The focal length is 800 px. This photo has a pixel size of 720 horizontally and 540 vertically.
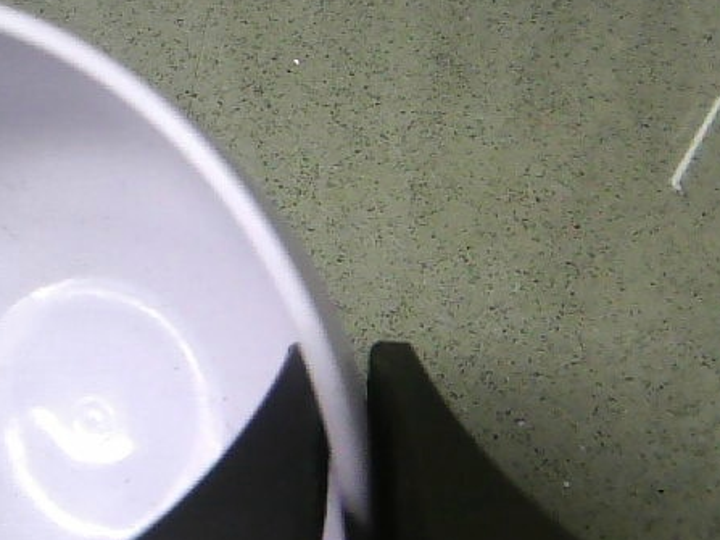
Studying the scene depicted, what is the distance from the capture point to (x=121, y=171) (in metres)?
0.159

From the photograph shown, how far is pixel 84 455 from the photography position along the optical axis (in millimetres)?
167

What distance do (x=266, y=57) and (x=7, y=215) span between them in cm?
36.7

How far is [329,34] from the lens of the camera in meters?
0.518

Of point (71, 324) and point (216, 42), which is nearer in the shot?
point (71, 324)

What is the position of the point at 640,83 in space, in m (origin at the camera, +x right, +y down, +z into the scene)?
(0.179, -0.119, 0.504)

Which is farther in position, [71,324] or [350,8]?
[350,8]

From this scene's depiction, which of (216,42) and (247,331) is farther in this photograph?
(216,42)

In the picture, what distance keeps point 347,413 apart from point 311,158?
0.384 metres

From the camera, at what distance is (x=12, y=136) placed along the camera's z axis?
0.154 m

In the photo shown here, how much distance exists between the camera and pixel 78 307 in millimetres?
171

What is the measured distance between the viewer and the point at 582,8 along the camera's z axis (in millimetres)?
531

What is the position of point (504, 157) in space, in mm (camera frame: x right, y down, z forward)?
(87, -68, 478)

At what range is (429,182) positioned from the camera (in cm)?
46.8

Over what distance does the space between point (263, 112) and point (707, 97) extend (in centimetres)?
27.9

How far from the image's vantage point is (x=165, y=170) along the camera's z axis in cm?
15.6

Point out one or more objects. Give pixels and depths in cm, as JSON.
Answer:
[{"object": "white scratch", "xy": [699, 139], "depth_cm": 48.5}, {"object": "lavender bowl", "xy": [15, 324], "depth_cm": 17.1}]

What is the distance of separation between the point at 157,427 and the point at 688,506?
310 mm
